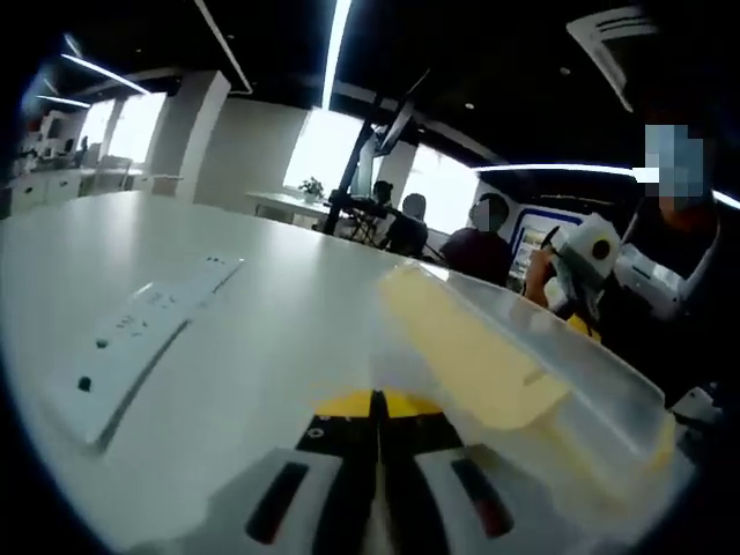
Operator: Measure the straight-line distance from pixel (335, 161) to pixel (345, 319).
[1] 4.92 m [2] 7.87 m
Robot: 1
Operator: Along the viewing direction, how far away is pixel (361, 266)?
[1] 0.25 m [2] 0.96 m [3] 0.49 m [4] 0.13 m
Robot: 3
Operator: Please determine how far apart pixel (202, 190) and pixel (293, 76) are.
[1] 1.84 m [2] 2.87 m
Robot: 2
